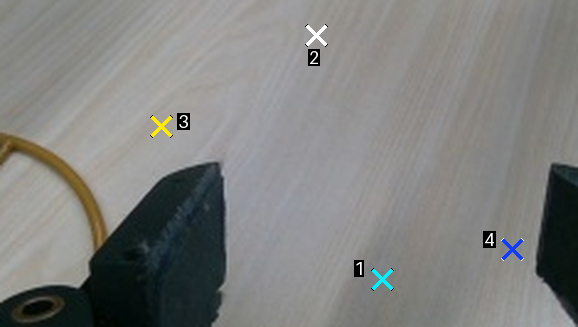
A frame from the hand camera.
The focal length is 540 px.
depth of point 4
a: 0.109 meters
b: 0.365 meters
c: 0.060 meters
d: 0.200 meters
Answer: d
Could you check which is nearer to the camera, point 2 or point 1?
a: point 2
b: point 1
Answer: b
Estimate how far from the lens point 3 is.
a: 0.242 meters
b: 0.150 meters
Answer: a
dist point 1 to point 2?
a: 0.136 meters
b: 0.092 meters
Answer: a
